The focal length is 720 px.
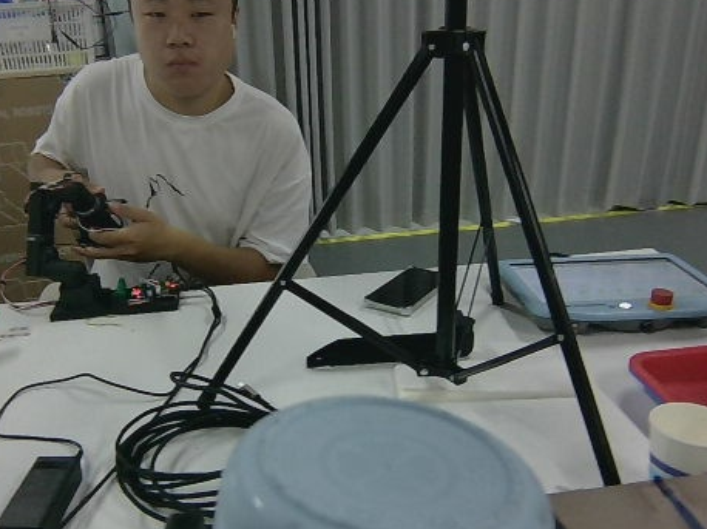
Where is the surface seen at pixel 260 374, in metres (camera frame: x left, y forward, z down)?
(0.122, 0.930, 0.144)

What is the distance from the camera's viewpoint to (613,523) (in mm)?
556

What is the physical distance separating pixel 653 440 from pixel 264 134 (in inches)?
36.35

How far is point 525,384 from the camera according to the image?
885mm

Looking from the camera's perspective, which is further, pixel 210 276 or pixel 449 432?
pixel 210 276

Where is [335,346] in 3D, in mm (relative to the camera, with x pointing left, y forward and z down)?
(24, 959, 110)

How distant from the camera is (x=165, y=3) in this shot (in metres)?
1.124

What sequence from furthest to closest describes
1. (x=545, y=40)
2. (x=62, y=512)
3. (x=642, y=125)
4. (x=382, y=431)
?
(x=642, y=125) → (x=545, y=40) → (x=62, y=512) → (x=382, y=431)

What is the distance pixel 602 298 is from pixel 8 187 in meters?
2.051

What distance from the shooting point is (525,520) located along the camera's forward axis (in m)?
0.115

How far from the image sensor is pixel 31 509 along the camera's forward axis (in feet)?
2.094

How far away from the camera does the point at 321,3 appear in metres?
3.224

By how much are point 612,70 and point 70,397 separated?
131.40 inches

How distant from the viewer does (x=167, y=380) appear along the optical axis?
914 mm

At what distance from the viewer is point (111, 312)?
1106 mm

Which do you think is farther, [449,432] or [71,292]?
[71,292]

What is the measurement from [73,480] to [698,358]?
726mm

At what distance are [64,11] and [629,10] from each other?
2.558 metres

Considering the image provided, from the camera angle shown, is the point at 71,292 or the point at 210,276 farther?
the point at 210,276

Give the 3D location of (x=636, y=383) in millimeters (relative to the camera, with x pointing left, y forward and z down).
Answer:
(-345, 897, 146)

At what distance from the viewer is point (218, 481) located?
27.68 inches

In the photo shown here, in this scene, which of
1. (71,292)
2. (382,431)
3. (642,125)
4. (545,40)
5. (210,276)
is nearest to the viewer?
(382,431)

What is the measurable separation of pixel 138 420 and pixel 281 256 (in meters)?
0.715
